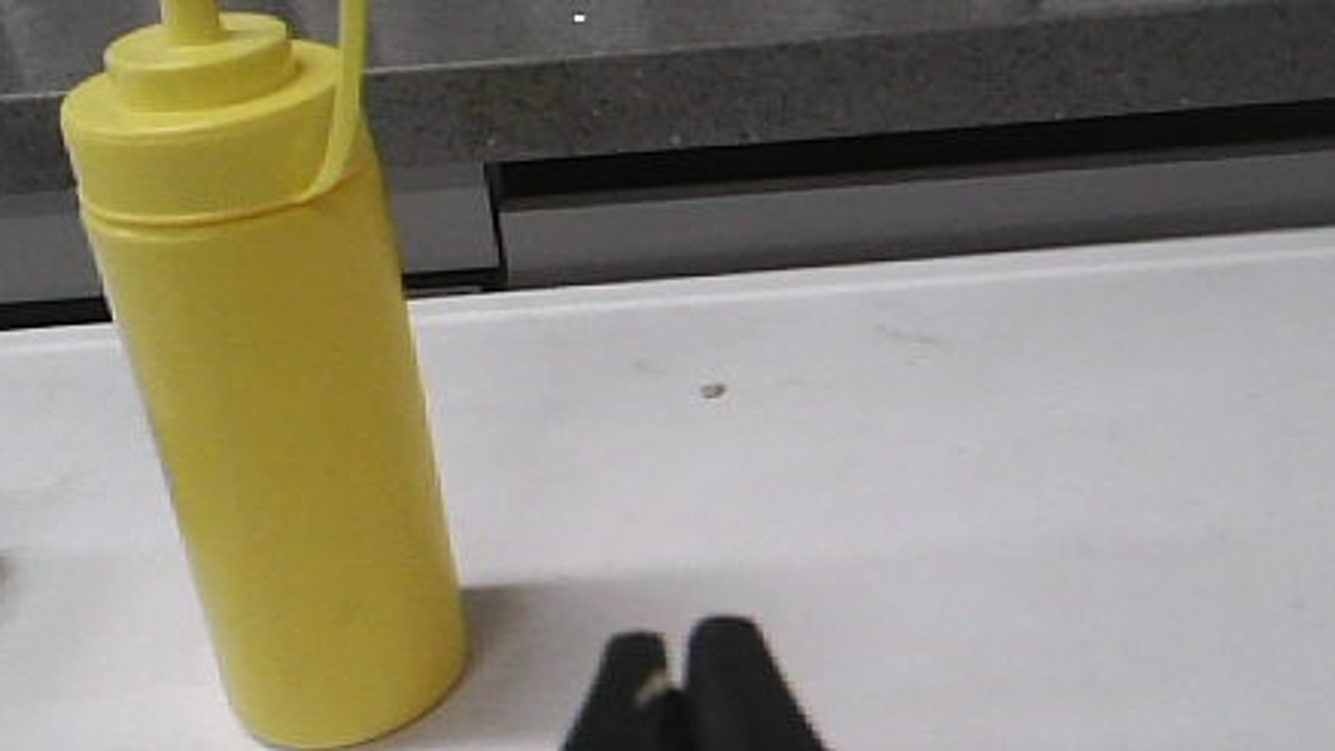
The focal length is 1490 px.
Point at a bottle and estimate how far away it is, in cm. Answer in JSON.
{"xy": [220, 150], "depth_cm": 30.0}
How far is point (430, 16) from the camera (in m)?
0.609
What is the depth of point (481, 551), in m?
0.445
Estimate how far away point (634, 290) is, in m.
0.590
